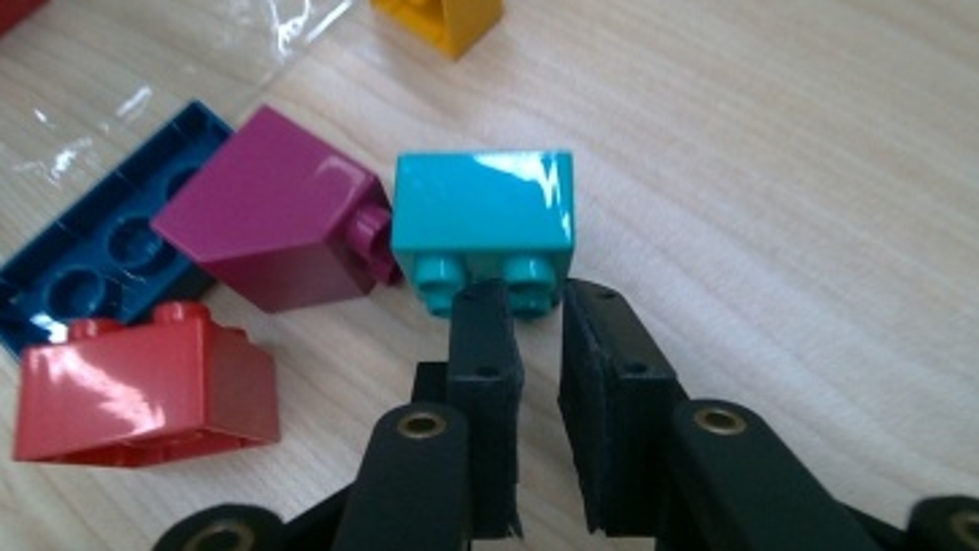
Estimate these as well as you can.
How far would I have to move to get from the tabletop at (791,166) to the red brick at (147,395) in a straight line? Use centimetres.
My estimate is 14.0 centimetres.
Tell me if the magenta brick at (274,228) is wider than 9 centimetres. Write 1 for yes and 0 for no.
0
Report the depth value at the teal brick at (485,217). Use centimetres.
I'd say 10.4 centimetres.
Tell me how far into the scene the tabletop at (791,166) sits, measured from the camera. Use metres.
Looks like 0.136 metres.
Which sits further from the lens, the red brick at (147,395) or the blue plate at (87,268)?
My answer is the blue plate.
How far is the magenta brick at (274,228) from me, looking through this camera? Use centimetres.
It's roughly 10.3 centimetres from the lens.
